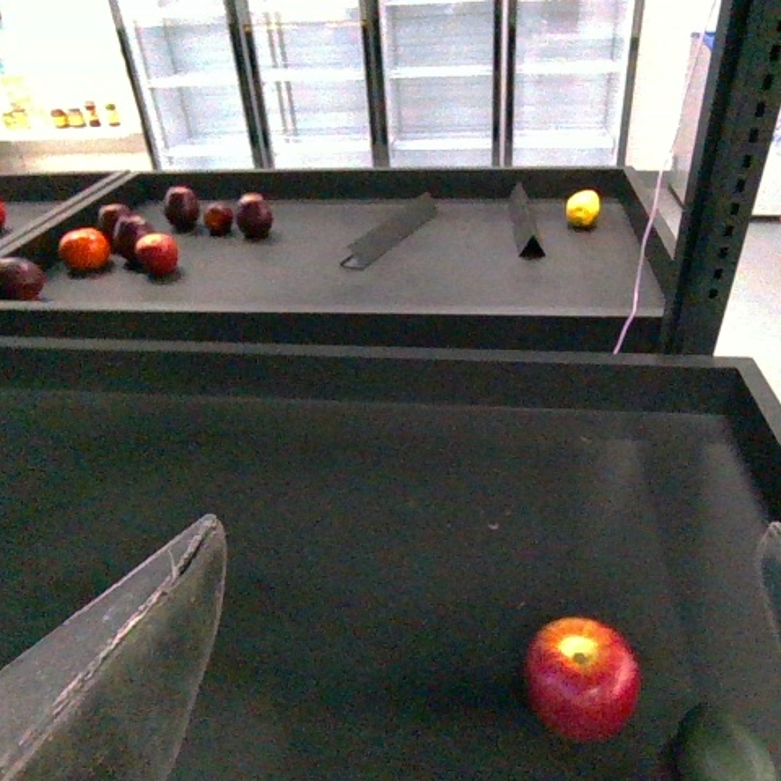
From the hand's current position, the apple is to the right.
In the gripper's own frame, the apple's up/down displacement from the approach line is 32.0 centimeters down.
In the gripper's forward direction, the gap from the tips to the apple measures 21.3 centimeters.
